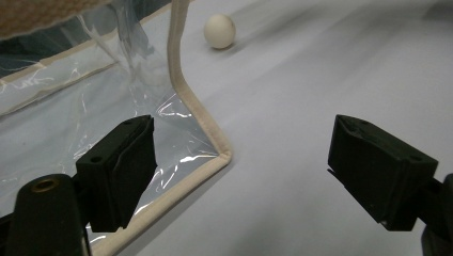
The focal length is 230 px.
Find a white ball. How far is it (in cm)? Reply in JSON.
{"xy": [219, 27], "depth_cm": 27.2}
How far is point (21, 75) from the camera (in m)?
0.315
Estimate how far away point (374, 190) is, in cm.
7.6
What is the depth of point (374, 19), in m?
0.295
